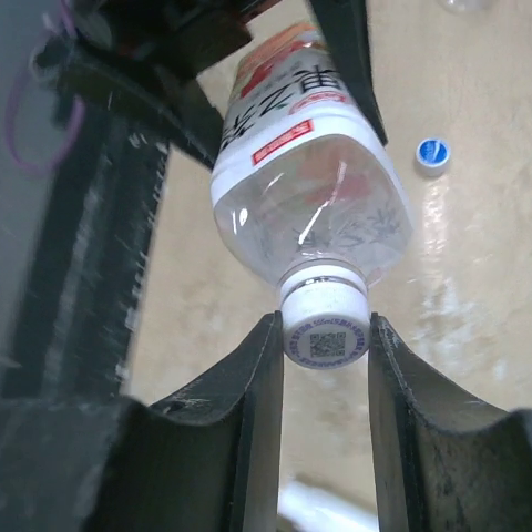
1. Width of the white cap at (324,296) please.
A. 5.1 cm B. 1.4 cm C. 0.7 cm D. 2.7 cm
D.
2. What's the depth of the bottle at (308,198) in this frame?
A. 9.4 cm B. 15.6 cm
B.
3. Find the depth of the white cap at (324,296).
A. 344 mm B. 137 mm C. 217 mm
B.
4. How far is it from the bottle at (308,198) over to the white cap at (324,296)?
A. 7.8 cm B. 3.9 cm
B.
